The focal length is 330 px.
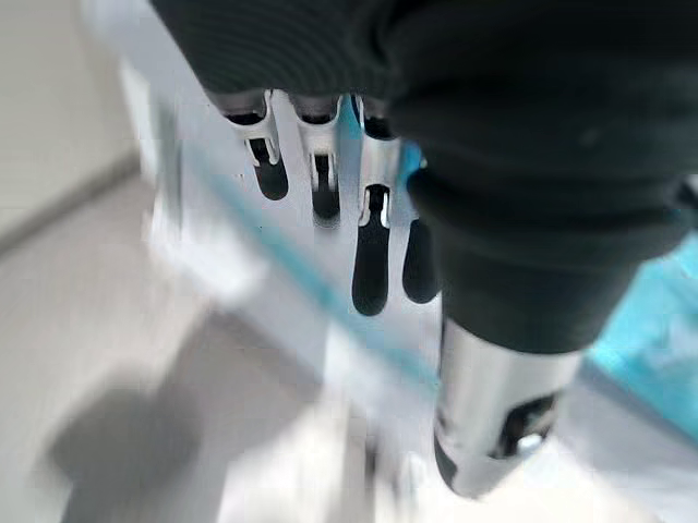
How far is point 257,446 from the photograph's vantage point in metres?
0.579

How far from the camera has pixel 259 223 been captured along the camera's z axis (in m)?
0.292

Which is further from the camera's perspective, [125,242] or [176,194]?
[125,242]

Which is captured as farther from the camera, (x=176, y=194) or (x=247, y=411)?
(x=247, y=411)

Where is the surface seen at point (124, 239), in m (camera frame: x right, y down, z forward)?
(-0.396, -0.086, 0.616)

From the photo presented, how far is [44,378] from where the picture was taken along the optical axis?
1.655 ft

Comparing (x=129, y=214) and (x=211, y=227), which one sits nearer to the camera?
(x=211, y=227)

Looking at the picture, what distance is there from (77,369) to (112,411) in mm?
84

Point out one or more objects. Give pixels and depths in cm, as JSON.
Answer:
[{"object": "blurred blue-edged drawer", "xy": [293, 274], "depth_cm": 31.2}]

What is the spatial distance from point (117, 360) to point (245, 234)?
398 mm

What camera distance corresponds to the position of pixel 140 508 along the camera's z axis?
491mm

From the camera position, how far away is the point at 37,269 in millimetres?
554

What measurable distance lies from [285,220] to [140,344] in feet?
1.461

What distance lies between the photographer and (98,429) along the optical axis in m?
0.506

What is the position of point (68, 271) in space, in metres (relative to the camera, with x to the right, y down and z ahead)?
(-0.460, -0.024, 0.568)

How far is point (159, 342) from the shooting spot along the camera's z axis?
58.1 centimetres

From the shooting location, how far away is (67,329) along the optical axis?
539 mm

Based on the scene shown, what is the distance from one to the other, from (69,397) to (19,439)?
0.073 m
